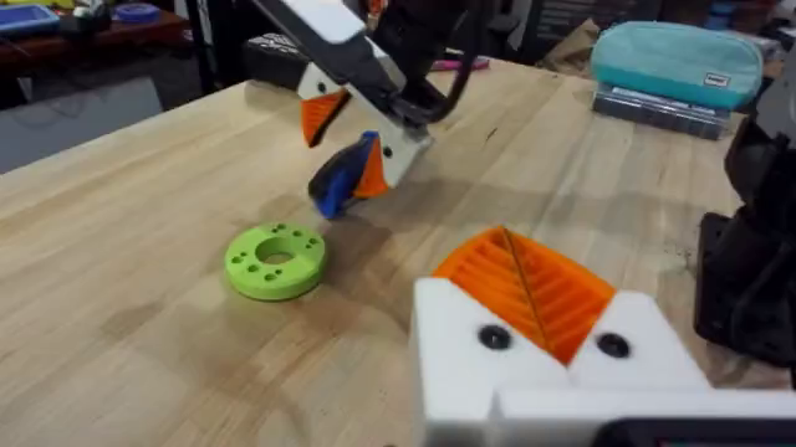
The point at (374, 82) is 159 mm above the table.
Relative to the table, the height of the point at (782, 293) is 25 mm.
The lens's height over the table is 289 mm.
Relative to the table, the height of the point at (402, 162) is 94 mm.
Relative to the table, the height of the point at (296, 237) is 20 mm.
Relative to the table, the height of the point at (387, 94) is 150 mm.
